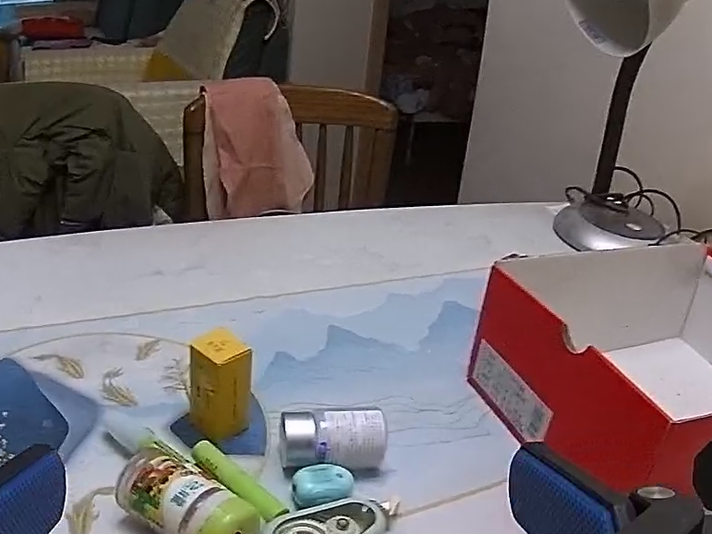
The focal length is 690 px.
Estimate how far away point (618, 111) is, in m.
0.84
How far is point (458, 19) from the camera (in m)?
4.29
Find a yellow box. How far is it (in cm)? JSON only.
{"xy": [220, 379], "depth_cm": 46.2}
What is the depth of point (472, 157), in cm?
150.3
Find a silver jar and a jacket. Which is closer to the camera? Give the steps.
Silver jar: pixel (333, 439), depth ≈ 45.0 cm
Jacket: pixel (38, 169), depth ≈ 135.2 cm
Comparison: 45.0 < 135.2
Answer: silver jar
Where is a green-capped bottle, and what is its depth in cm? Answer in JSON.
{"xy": [186, 497], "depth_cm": 37.9}
